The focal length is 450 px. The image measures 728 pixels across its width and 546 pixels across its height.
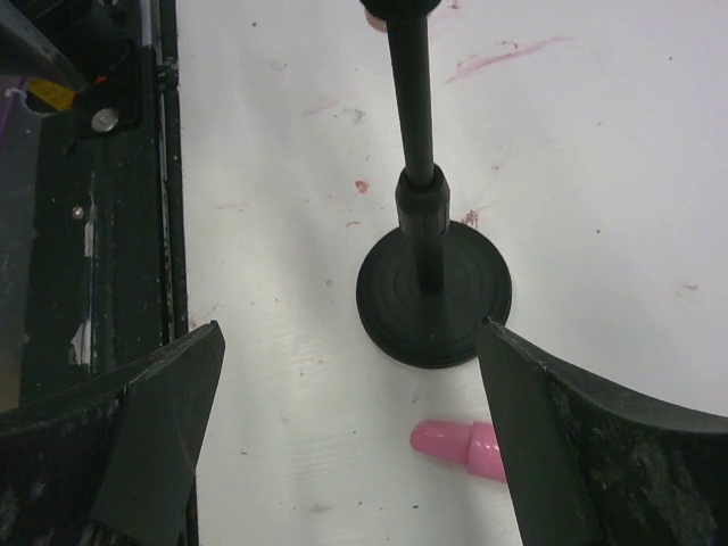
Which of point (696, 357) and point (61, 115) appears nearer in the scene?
point (696, 357)

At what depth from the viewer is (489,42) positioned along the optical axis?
40.0 cm

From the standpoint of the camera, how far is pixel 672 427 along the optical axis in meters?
0.061

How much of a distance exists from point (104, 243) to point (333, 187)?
0.212 meters

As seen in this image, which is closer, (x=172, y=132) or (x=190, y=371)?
(x=190, y=371)

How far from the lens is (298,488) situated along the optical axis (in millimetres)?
293

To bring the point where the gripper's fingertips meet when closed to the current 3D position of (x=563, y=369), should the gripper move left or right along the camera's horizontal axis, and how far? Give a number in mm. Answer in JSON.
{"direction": "right", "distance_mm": 50}

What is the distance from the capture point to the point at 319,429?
0.305 m

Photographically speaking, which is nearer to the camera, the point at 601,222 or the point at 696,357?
the point at 696,357

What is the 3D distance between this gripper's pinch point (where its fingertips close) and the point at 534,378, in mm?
66

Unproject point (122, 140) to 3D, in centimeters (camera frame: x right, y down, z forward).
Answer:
(-24.1, -13.3, 43.5)

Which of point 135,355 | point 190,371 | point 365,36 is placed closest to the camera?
point 190,371

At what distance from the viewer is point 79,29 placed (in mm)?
415

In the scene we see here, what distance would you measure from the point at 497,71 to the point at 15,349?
0.473 m

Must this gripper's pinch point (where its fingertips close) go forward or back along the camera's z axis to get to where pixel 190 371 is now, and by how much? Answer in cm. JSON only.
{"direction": "back", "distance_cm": 2.6}

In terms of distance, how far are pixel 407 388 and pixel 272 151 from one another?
23.7cm

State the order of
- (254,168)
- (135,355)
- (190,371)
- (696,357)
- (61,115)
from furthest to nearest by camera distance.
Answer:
(61,115) > (254,168) > (135,355) > (696,357) > (190,371)

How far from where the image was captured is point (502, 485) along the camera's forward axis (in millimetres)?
274

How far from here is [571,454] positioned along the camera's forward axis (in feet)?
0.268

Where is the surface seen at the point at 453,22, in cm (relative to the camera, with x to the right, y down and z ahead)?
(8.1, -23.8, 41.6)

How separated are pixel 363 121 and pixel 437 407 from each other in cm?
24.8

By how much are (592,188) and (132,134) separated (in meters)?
0.420

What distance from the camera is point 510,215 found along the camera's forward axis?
1.104 feet

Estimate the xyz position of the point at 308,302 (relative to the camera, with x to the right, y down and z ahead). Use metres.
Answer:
(-0.044, 0.020, 0.340)

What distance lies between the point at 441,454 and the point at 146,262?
0.937 ft

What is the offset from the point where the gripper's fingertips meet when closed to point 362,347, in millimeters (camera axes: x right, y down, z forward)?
(3, 32, 171)

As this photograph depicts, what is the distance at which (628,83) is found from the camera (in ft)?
1.181
